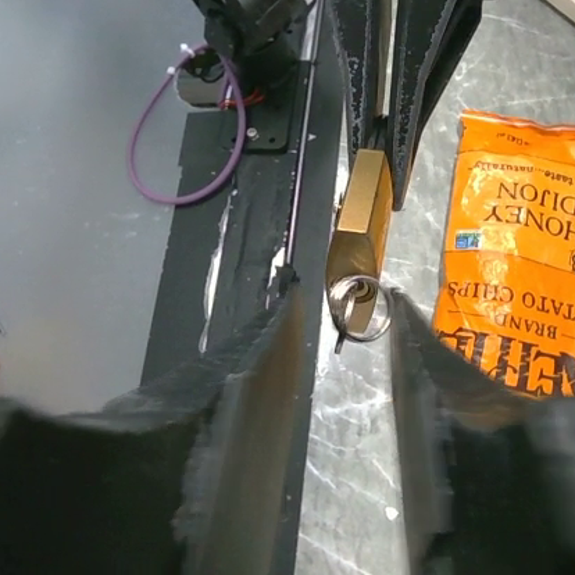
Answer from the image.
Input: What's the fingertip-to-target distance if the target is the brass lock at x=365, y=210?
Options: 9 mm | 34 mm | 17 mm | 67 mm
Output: 34 mm
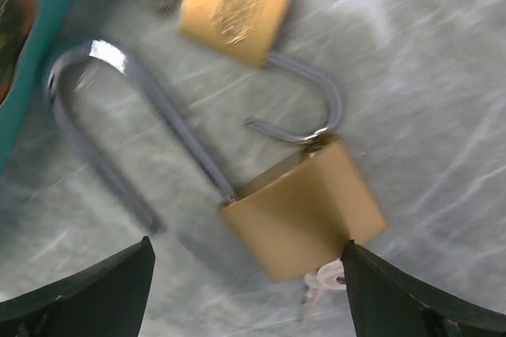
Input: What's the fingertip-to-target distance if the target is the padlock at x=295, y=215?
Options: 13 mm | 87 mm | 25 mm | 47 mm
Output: 25 mm
